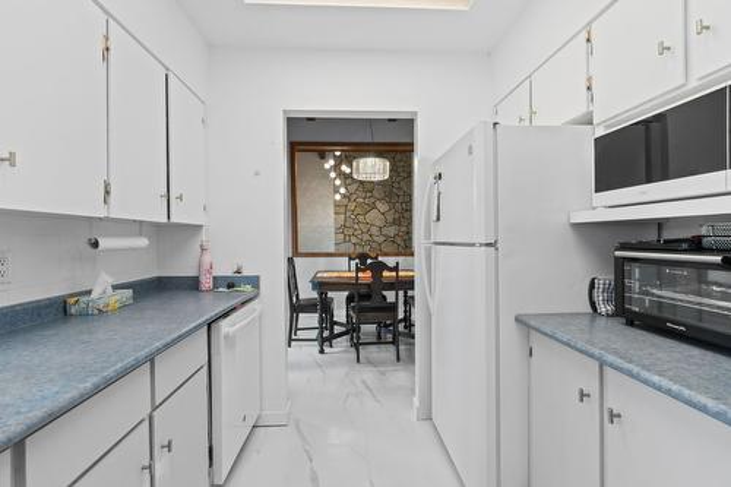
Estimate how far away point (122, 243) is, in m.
1.92
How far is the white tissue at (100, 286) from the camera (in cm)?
196.0
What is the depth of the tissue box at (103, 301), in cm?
186.5
